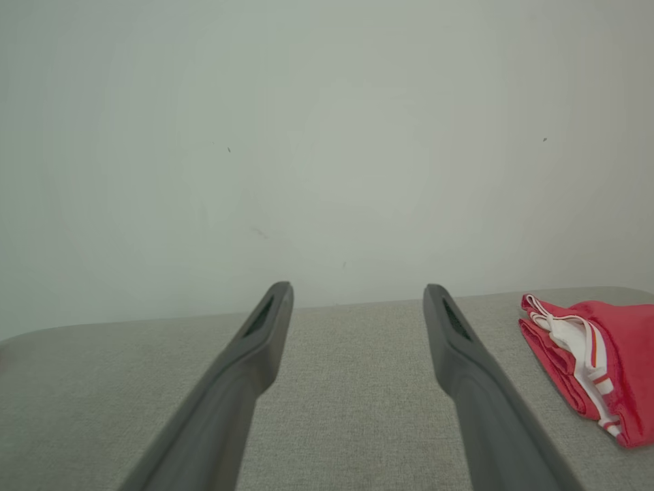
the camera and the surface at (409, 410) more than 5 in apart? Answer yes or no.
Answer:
Yes
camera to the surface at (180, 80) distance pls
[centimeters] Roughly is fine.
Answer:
Approximately 63 cm
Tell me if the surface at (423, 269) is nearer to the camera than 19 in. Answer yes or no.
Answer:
No
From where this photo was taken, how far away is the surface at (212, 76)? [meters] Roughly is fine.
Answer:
Approximately 0.62 m
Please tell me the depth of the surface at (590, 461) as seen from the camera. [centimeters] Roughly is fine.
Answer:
Approximately 20 cm
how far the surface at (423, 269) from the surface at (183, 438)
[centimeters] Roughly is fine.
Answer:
Approximately 64 cm
